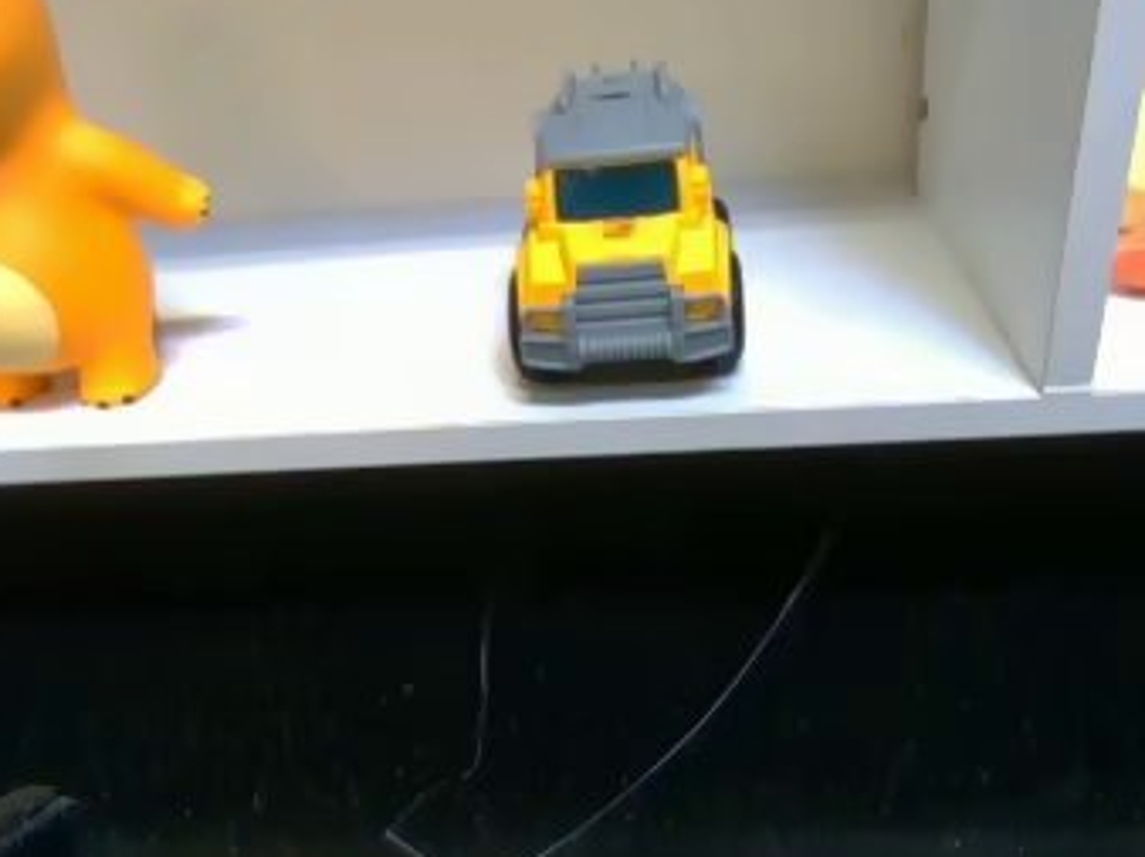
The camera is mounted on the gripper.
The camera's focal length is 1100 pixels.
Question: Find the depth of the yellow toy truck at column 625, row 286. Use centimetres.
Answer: Around 27.9 cm.

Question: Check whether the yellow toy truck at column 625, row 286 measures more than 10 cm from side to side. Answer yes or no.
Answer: no

